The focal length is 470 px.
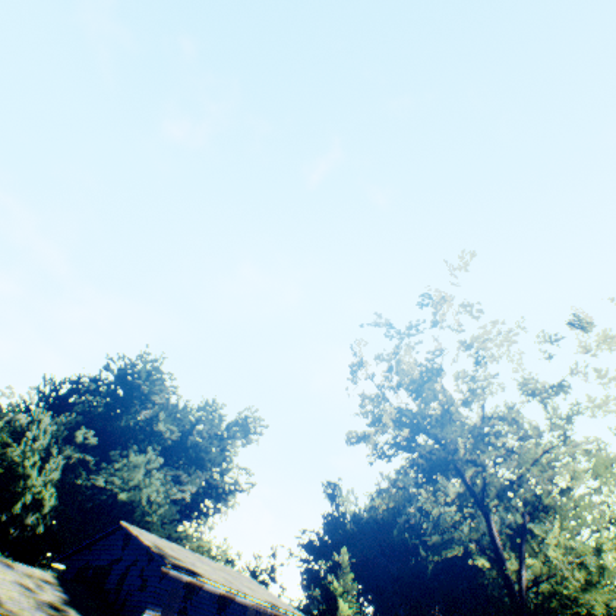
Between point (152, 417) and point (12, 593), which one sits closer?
point (12, 593)

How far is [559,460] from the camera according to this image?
2249cm

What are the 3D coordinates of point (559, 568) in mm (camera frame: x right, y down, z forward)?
(12542, 13015, 21968)

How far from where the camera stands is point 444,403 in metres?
24.2

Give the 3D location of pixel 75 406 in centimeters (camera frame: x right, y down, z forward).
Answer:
(-2296, 1008, 4950)

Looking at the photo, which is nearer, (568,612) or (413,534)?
(568,612)

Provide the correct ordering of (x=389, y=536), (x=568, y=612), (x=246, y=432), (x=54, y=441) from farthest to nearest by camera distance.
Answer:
(x=389, y=536) > (x=246, y=432) > (x=54, y=441) > (x=568, y=612)

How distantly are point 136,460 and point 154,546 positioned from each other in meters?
15.3

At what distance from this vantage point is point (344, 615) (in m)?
51.7

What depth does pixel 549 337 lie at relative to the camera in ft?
68.0

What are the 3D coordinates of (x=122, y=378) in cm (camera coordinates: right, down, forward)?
(-1880, 749, 5045)

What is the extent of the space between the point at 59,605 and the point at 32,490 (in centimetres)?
1703

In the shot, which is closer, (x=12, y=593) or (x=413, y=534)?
(x=12, y=593)

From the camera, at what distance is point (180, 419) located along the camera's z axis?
5152cm

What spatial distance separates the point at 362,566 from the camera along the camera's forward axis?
69932 millimetres

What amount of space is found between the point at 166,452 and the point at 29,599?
2722cm

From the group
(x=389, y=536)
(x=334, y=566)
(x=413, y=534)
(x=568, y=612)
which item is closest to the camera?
(x=568, y=612)

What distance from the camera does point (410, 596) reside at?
60.1 metres

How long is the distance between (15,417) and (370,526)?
178 feet

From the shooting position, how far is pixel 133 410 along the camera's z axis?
170 feet

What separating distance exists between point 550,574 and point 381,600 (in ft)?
161

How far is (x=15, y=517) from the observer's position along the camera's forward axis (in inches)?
1498

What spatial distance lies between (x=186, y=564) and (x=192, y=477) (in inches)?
693
